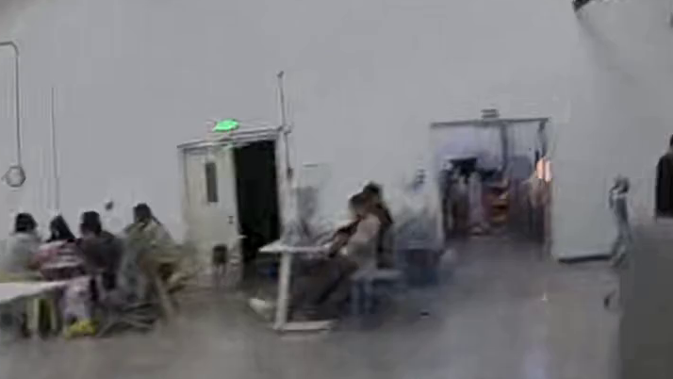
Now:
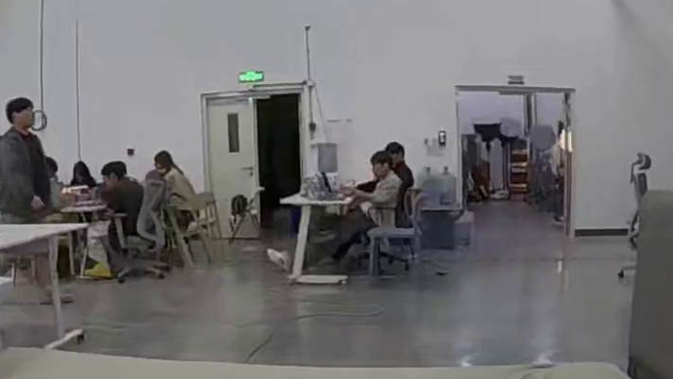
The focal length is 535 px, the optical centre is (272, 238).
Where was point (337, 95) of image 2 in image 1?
[313, 139]
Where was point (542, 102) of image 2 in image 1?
[517, 133]
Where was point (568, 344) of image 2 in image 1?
[558, 376]
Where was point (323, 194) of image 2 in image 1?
[303, 240]
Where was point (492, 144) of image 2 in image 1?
[470, 179]
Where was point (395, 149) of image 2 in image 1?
[373, 190]
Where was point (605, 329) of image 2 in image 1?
[594, 357]
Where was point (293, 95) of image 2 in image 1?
[269, 142]
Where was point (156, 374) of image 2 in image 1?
out of view
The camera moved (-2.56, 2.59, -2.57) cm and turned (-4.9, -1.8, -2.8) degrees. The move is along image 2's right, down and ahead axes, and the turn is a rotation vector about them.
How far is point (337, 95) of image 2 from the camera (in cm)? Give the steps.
Same point in image 1: (313, 139)
Lens distortion: small
Corrected for the turn = (313, 139) rotated by (4.9, 1.8, 2.8) degrees = (337, 93)
Parallax in y = 93 - 95 = -2 px, too small to triangulate
Depth ~ 702.3 cm
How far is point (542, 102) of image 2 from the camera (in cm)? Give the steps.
Same point in image 1: (517, 133)
Lens distortion: too large to triangulate
Depth ~ 685.4 cm
